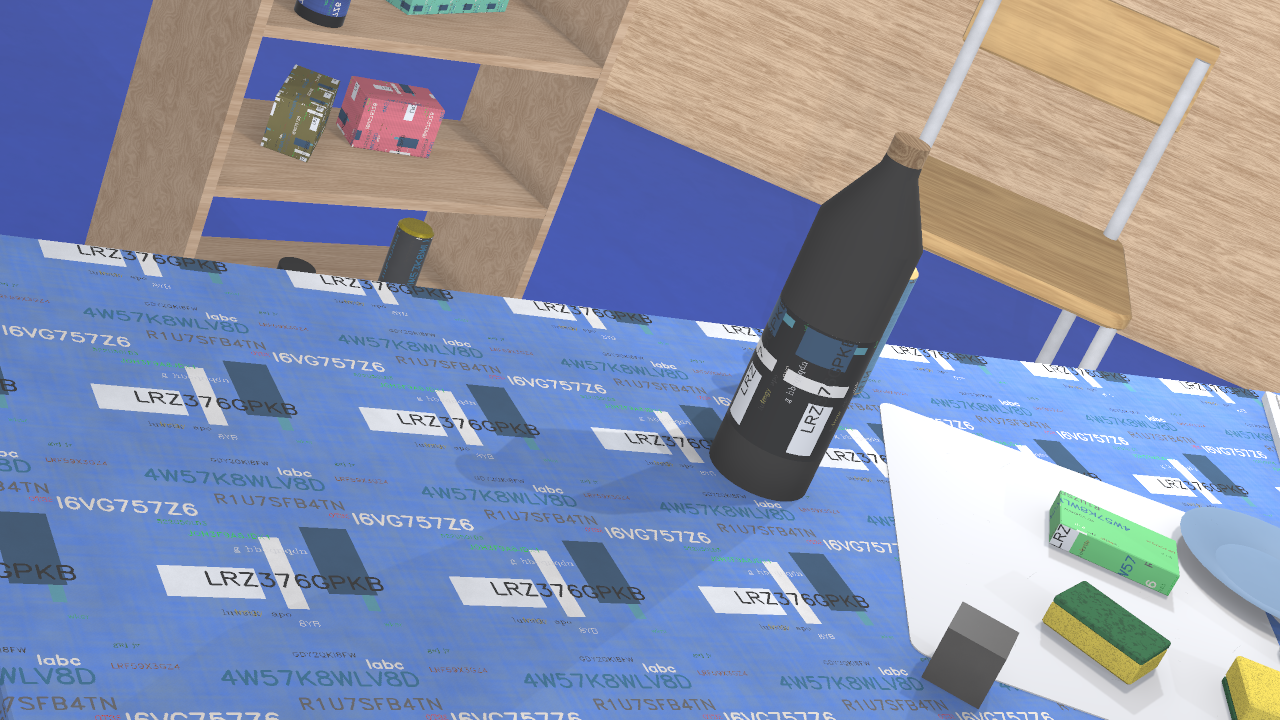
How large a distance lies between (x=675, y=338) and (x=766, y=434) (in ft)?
0.815

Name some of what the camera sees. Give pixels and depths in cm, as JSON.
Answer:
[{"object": "sponge", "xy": [1106, 632], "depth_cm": 159.2}, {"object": "cube", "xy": [970, 655], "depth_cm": 146.3}]

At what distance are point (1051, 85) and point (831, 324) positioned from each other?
120.26 inches

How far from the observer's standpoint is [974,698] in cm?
147.2

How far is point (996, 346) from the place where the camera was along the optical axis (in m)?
4.305

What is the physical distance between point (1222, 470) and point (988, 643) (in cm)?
68.5

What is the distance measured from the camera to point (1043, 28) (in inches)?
140.40

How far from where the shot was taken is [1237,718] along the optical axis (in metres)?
1.590

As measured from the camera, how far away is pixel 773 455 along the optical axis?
5.307 feet

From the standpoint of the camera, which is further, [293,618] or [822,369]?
[822,369]

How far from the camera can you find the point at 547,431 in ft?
5.240

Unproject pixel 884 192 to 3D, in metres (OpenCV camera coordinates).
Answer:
(0.187, -0.128, 1.539)

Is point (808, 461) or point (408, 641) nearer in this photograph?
point (408, 641)

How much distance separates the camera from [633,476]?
1586 mm

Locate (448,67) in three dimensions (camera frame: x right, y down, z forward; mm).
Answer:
(-432, -660, 4538)

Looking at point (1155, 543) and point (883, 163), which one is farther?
point (1155, 543)

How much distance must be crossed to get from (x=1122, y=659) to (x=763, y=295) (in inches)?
99.07

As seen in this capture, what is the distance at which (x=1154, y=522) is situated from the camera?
1.875 metres
